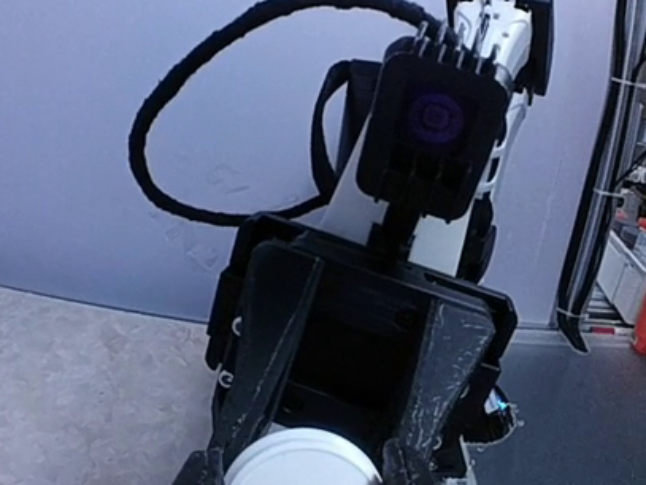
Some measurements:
Is it the point at [419, 130] or the point at [200, 94] that's closer to the camera? Return JSON.

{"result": "point at [419, 130]"}

I want to know how far the point at [476, 130] is from the camera. I need it in meters. Return JSON.

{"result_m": 0.142}

In this image, is the point at [621, 170] over 0.32 m away from the camera? Return JSON.

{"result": true}

Which of these is closer to the viewer: the point at [137, 284] or the point at [251, 301]? Return JSON.

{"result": "point at [251, 301]"}

Judging from the image, how far is the point at [200, 94] from the point at [419, 130]? I need it in meters. Return JSON.

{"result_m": 0.556}

Where along the depth axis is the point at [100, 379], counting from the camera? I need it in meters. Return JSON.

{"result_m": 0.534}

Measure the point at [251, 301] to the point at [621, 170], straight line. I need it in meters. Return JSON.

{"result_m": 0.651}

